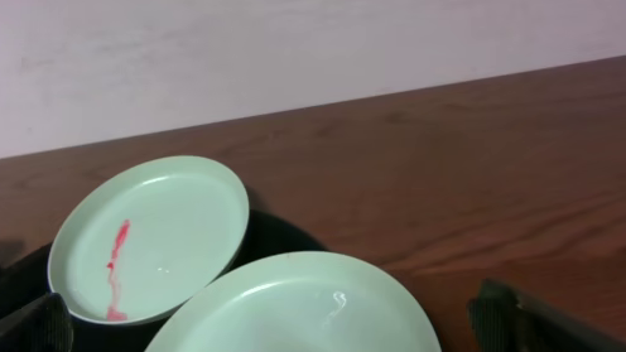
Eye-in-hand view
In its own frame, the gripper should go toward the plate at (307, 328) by 0.031m to the right and 0.137m down.
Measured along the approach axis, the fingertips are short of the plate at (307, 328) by 0.133m.
